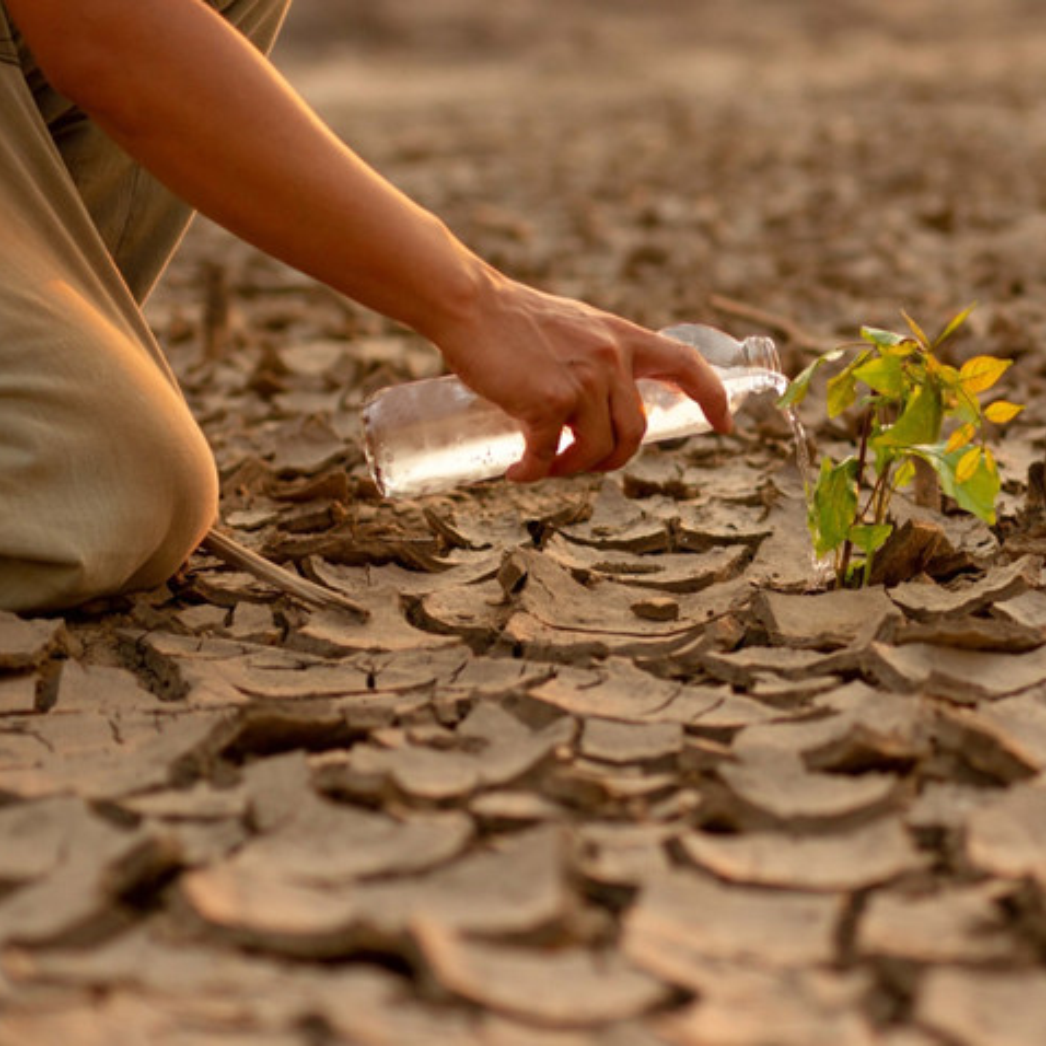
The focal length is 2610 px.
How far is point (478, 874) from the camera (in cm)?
100.5
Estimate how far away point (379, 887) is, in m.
1.00
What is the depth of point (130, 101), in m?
1.17
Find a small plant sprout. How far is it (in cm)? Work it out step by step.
Location: (900, 436)
Endpoints: (839, 583), (970, 309)
Size in the image = sqrt((970 - 839)^2 + (583 - 309)^2) = 304 px
Physical size: about 14.4 cm
Depth = focal length * physical size / size in the image = 2610 * 14.4 / 304 = 123.6 cm
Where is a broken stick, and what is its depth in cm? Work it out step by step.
Location: (279, 574)
Endpoints: (204, 539), (368, 618)
Size in the image = sqrt((368 - 204)^2 + (618 - 539)^2) = 182 px
Physical size: about 9.0 cm
Depth = focal length * physical size / size in the image = 2610 * 9.0 / 182 = 129.1 cm
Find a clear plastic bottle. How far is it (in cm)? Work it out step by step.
Location: (491, 438)
Endpoints: (368, 451), (775, 368)
Size in the image = sqrt((775 - 368)^2 + (451 - 368)^2) = 415 px
Physical size: about 21.7 cm
Depth = focal length * physical size / size in the image = 2610 * 21.7 / 415 = 136.5 cm
